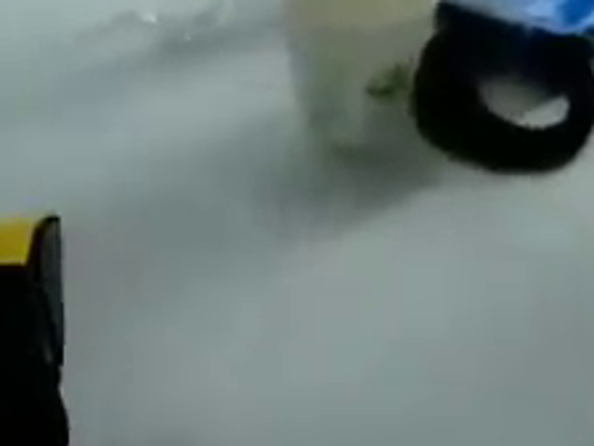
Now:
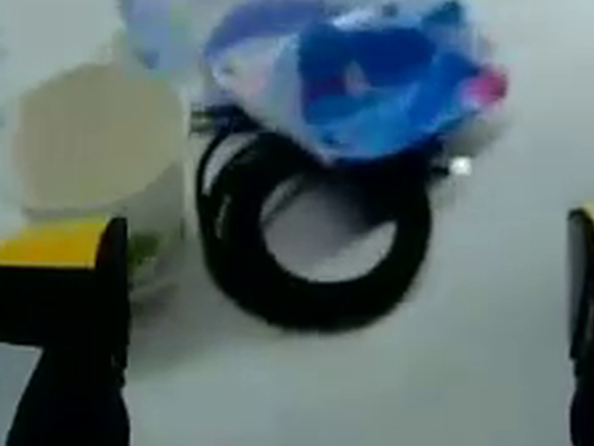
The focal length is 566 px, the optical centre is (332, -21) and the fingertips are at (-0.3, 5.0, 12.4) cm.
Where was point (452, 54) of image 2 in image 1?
out of view
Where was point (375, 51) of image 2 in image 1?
out of view
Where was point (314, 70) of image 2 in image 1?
out of view
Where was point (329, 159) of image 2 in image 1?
[528, 28]
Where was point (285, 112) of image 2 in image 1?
out of view
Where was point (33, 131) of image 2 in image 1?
out of view
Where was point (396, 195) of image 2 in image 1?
[566, 71]
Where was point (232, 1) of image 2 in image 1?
out of view
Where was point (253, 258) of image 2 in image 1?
[464, 106]
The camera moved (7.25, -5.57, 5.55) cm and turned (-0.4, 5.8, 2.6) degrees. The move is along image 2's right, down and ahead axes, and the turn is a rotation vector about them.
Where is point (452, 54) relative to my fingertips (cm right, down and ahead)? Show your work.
Same point in image 1: out of view, so can't triangulate
Depth ≈ 31.3 cm
Right of the camera ≈ 6.8 cm
Down from the camera ≈ 4.3 cm
From the fingertips = (right, down, depth) - fingertips = (6.8, 4.3, 31.3) - (-0.3, 5.0, 12.4) = (7.1, -0.7, 18.9) cm
Between the fingers? no
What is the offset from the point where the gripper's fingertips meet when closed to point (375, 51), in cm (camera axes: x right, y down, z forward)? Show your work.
Same point in image 1: out of view, so can't triangulate
Depth ≈ 28.9 cm
Right of the camera = (x - centre x) * depth / focal length = (375 - 332) * 28.9 / 566 = 2.2 cm
Down from the camera = (y - centre y) * depth / focal length = (51 - (-21)) * 28.9 / 566 = 3.7 cm
From the fingertips = (right, down, depth) - fingertips = (2.2, 3.7, 28.9) - (-0.3, 5.0, 12.4) = (2.5, -1.3, 16.5) cm
Between the fingers? no
